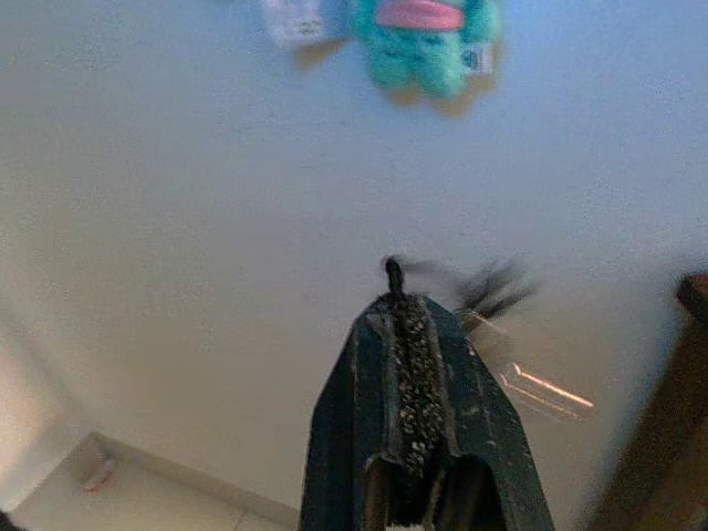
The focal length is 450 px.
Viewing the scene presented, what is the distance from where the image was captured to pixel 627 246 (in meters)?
0.291

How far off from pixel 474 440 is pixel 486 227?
10.48 inches

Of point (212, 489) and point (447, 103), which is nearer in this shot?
point (447, 103)

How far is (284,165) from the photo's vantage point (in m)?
0.361

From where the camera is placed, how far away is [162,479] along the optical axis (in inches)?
36.06

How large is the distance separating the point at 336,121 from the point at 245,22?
90 millimetres

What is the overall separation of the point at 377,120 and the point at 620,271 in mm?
192

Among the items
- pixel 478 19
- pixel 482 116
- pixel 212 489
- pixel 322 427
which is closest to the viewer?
pixel 322 427

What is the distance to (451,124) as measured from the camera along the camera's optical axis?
288 mm

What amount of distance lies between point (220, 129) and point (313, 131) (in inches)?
3.47

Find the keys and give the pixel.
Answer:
[487,289]

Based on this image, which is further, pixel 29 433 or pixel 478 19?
pixel 29 433

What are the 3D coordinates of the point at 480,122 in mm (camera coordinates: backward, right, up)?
(-282, 80, 89)

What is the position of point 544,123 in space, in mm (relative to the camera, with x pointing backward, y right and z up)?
(-270, 115, 84)

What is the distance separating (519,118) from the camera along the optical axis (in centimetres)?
27.3

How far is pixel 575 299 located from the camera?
0.322m

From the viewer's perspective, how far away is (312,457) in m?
0.072

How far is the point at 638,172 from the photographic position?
0.266 metres
